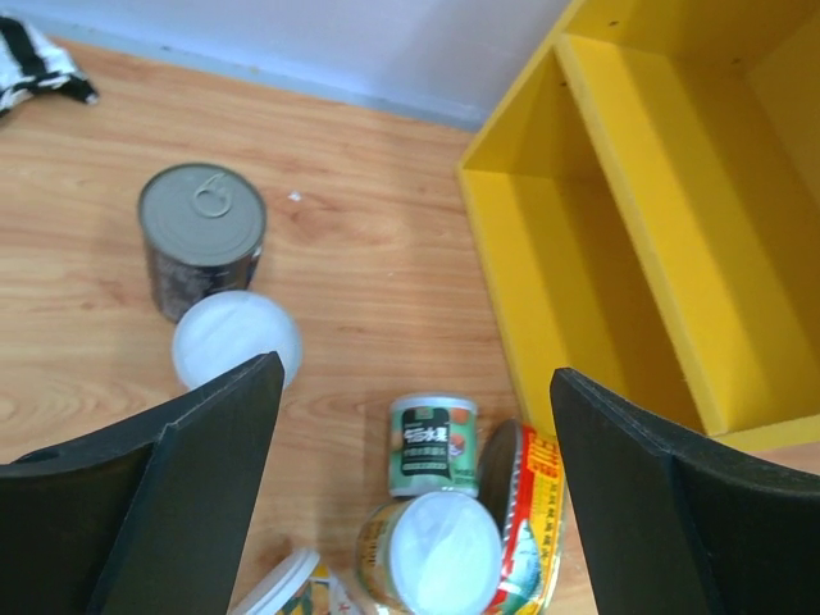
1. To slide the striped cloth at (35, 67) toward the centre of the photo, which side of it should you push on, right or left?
Left
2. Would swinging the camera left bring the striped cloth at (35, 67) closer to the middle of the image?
Yes
